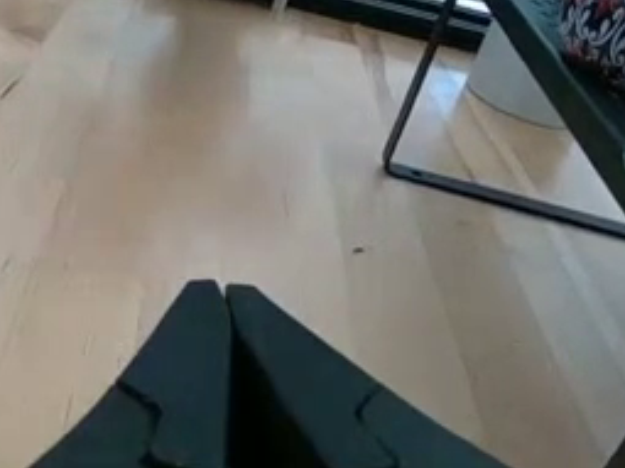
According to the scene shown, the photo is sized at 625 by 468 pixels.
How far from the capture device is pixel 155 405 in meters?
0.07

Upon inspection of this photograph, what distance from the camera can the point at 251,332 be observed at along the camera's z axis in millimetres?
89

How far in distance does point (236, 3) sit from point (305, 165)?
10.18 inches

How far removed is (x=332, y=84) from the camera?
1.891 ft

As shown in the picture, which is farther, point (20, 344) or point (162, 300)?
point (162, 300)

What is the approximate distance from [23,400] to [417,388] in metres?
0.16

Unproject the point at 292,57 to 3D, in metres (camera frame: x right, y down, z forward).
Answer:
(-0.016, -0.133, 0.599)

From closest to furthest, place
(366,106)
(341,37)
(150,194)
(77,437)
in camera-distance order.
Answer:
1. (77,437)
2. (150,194)
3. (366,106)
4. (341,37)

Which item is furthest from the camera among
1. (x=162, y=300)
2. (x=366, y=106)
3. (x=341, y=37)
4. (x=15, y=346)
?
(x=341, y=37)

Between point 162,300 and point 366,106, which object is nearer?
point 162,300

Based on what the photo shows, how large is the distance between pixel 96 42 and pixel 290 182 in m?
0.18

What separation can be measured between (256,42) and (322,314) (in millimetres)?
307

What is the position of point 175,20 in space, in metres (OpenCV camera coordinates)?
(-0.104, -0.162, 0.590)

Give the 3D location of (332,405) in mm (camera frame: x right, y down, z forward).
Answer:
(1, 15, 74)

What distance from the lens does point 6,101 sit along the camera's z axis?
1.358ft

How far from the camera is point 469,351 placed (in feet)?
1.22

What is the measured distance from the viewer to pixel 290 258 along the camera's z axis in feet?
1.26

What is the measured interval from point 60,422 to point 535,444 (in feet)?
0.61

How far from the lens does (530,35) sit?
343mm

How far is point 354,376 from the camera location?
0.264 ft

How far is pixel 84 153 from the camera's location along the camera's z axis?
398mm

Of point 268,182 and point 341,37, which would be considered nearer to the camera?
point 268,182

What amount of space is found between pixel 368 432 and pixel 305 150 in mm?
416
